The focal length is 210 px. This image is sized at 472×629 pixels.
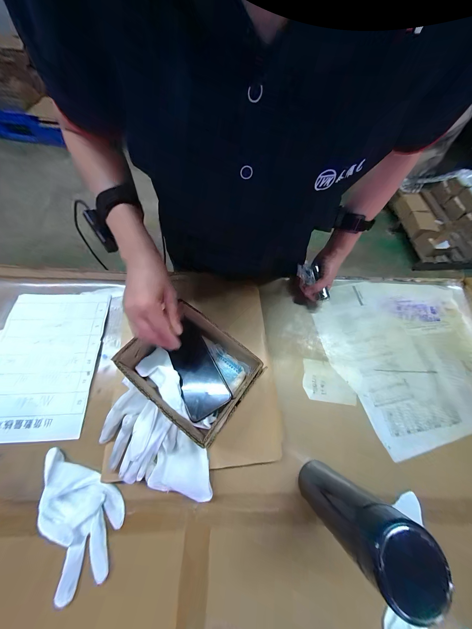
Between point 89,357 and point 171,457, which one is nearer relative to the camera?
point 171,457

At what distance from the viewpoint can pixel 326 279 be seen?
0.478 meters

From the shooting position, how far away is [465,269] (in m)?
1.632

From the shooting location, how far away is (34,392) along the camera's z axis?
0.401 metres

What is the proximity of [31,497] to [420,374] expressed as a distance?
79.2 cm

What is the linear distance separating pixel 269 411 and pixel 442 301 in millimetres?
541

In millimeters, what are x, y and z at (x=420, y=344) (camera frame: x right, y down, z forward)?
(441, 72, 492)

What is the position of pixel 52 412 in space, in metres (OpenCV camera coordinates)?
(-0.347, 0.186, 0.389)

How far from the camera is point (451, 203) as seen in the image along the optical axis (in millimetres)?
1795

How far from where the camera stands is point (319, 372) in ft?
1.481

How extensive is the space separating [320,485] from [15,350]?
63.8 cm

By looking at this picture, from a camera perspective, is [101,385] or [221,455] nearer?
[221,455]

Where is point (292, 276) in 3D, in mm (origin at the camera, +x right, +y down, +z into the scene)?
(146, -99, 530)

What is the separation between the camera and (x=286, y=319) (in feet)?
1.633

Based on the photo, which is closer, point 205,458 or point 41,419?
point 205,458

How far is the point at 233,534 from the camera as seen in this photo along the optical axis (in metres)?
0.348

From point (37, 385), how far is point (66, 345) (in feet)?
0.282

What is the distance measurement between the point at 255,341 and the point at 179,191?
35.9 centimetres

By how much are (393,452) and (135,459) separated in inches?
18.32

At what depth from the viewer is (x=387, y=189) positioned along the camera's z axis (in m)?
0.385

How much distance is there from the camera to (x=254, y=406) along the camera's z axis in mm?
415
